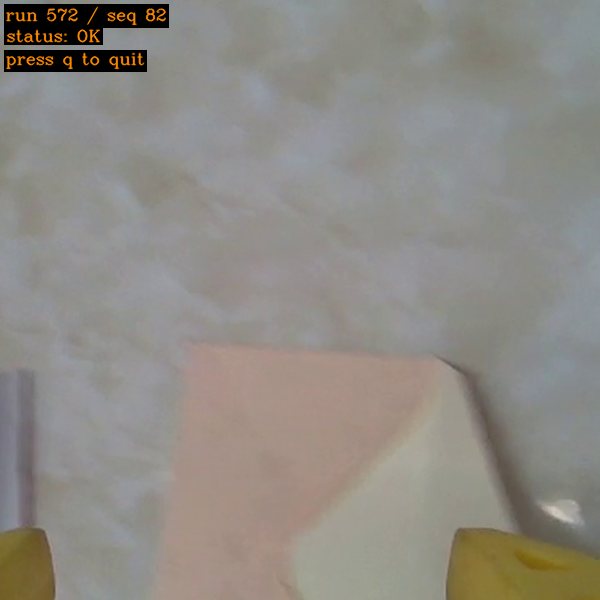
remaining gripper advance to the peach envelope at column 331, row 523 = 119 millimetres
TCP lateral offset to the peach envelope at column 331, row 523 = 31 millimetres right
